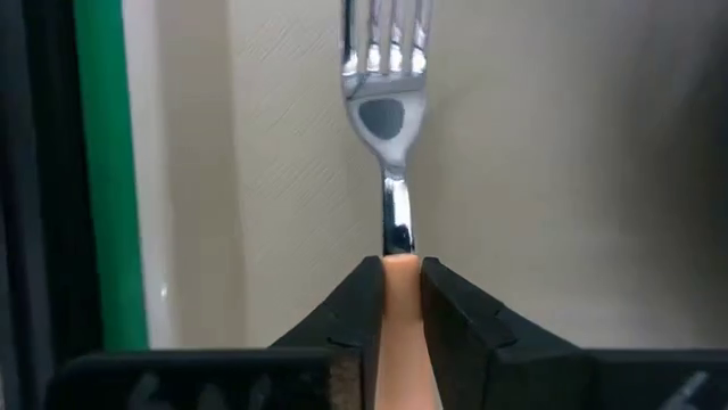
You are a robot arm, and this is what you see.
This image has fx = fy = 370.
Under 10 cm from my fingertips to the fork? Return JSON.
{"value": true}

